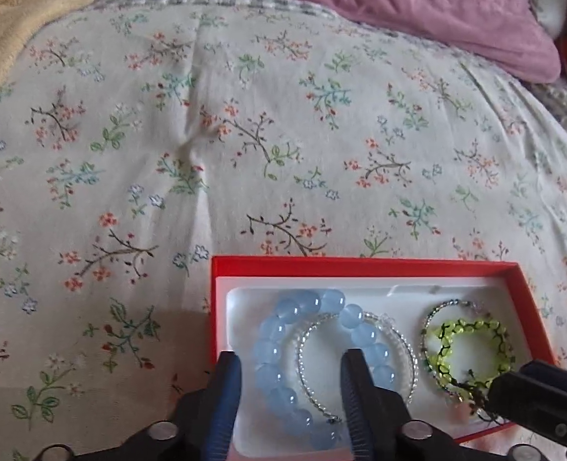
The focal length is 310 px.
1. I'd like to know which is nearer the camera: the spot at pixel column 26, row 131 or the spot at pixel column 13, row 325.
(a) the spot at pixel column 13, row 325
(b) the spot at pixel column 26, row 131
(a) the spot at pixel column 13, row 325
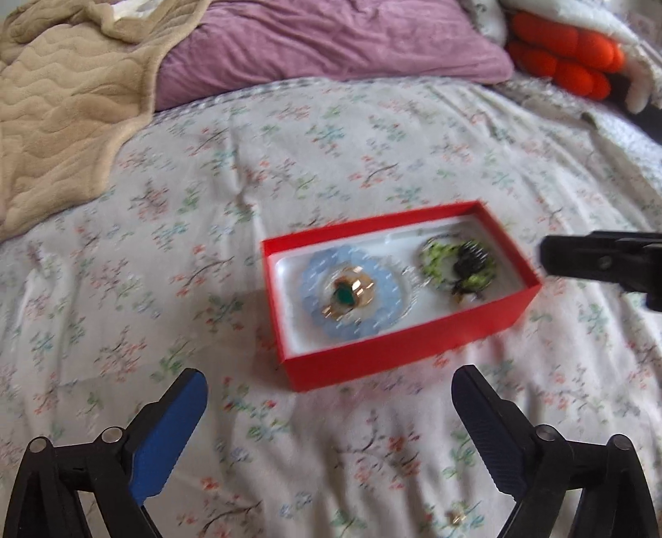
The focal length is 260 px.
2. I'd like to know which is nearer the camera: the spot at pixel column 338, row 297 or the spot at pixel column 193, row 46.
(a) the spot at pixel column 338, row 297
(b) the spot at pixel column 193, row 46
(a) the spot at pixel column 338, row 297
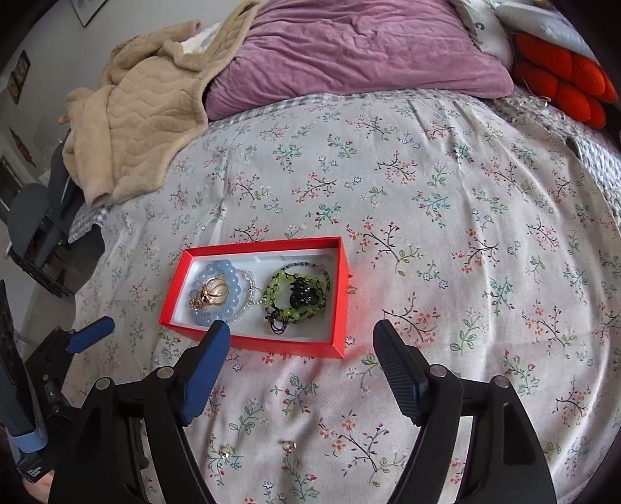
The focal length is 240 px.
3. I'd like to know which is nearer the camera: the spot at pixel column 277, row 131 or the spot at pixel column 206, row 328.
(a) the spot at pixel column 277, row 131
(b) the spot at pixel column 206, row 328
(b) the spot at pixel column 206, row 328
